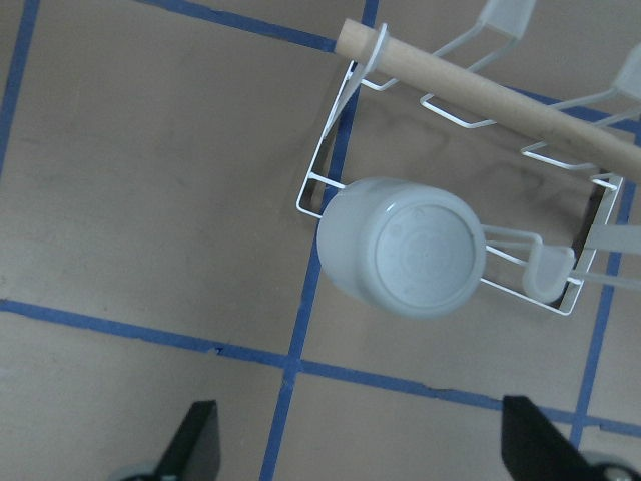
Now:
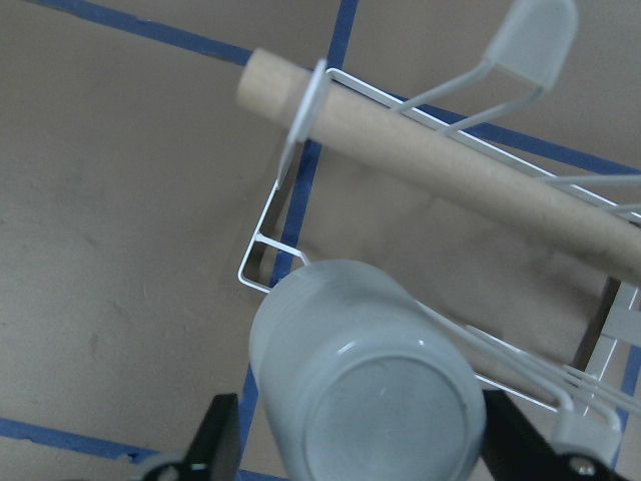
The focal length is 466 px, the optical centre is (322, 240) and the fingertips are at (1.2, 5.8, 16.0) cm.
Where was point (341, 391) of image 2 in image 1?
[398, 226]
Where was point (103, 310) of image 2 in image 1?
[193, 236]
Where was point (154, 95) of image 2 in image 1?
[226, 68]
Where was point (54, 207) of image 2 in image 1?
[154, 158]
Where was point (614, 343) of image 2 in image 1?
[594, 252]
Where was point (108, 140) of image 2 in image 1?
[192, 104]
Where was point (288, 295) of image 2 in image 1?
[351, 193]
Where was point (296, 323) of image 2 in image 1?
[363, 202]
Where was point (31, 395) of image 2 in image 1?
[140, 303]
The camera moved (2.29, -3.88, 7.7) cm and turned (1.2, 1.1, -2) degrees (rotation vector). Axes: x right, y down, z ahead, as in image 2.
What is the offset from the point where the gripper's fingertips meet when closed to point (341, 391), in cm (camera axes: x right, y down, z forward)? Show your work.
In image 1: (398, 226)
Lens distortion: small
Corrected for the turn = (398, 226) rotated by (-1.2, -1.1, 2) degrees = (389, 238)
Shift in y = 238 - 391 = -153 px
Pixels from centre = 238 - 240 = -2 px
Depth = (focal length * move down - pixels from centre * move ahead) / shift = (466 * (-3.88) - (-2) * 7.7) / (-153) = (-1808.08 - (-15.4)) / (-153) = -1792.68 / (-153) = 11.7 cm
Right of the camera = (x - centre x) * depth / focal length = (341 - 322) * 11.7 / 466 = 0.5 cm
Down from the camera = (y - centre y) * depth / focal length = (391 - 240) * 11.7 / 466 = 3.8 cm
Offset = (right, down, depth) - fingertips = (0.5, 3.8, 11.7) - (1.2, 5.8, 16.0) = (-0.7, -2.0, -4.3) cm
If I closed now, would that point be between the fingertips? no
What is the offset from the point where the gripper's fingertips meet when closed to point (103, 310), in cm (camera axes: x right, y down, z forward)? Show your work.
In image 1: (193, 236)
Lens distortion: small
Corrected for the turn = (193, 236) rotated by (-1.2, -1.1, 2) degrees = (183, 241)
Shift in x = 183 - 103 = 80 px
Pixels from centre = 183 - 322 = -139 px
Depth = (focal length * move right - pixels from centre * move ahead) / shift = (466 * 2.29 - (-139) * 7.7) / 80 = (1067.14 - (-1070.3)) / 80 = 2137.44 / 80 = 26.7 cm
Right of the camera = (x - centre x) * depth / focal length = (103 - 322) * 26.7 / 466 = -12.5 cm
Down from the camera = (y - centre y) * depth / focal length = (310 - 240) * 26.7 / 466 = 4.0 cm
Offset = (right, down, depth) - fingertips = (-12.5, 4.0, 26.7) - (1.2, 5.8, 16.0) = (-13.7, -1.8, 10.7) cm
If I closed now, would that point be between the fingertips? no
